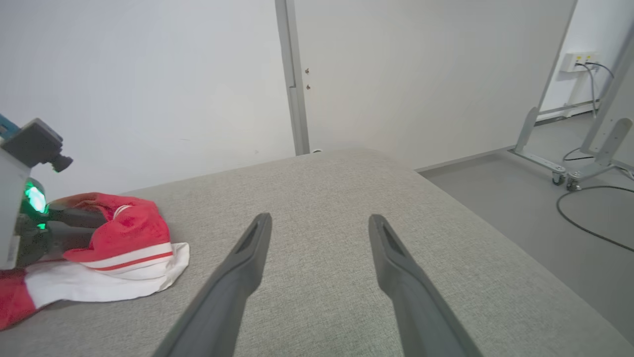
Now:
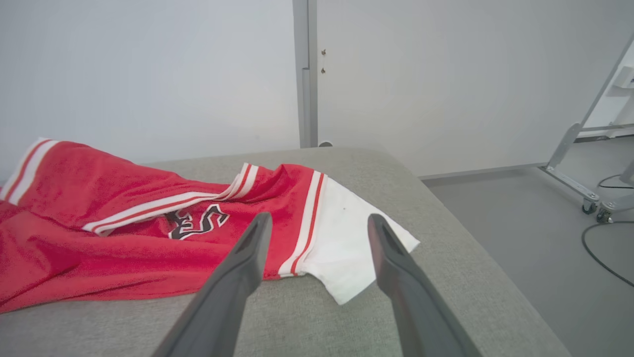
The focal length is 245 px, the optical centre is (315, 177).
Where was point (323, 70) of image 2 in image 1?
[308, 87]
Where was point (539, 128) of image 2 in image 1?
[502, 115]
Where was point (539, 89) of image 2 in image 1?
[495, 81]
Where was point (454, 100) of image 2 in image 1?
[424, 99]
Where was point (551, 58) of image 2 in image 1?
[501, 53]
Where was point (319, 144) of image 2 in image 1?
[311, 151]
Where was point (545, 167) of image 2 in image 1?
[513, 150]
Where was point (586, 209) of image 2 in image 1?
[556, 181]
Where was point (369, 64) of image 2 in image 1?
[347, 77]
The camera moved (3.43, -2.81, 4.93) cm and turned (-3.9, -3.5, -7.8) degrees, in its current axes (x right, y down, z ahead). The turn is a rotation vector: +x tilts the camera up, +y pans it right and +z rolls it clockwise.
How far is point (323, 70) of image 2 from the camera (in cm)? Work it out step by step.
Same point in image 1: (308, 87)
Lens distortion: small
Without the rotation = (308, 87) rotated by (3.9, 3.5, 7.8) degrees = (337, 68)
Shift in x = 337 - 323 = 14 px
Pixels from centre = 337 - 315 = 22 px
Depth = (focal length × move right - pixels from centre × move ahead) / shift = (245 × 3.43 - 22 × 4.93) / 14 = (840.35 - 108.46) / 14 = 731.89 / 14 = 52.3 cm
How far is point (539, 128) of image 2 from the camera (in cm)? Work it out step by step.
Same point in image 1: (502, 115)
Lens distortion: too large to triangulate
Depth ≈ 80.2 cm
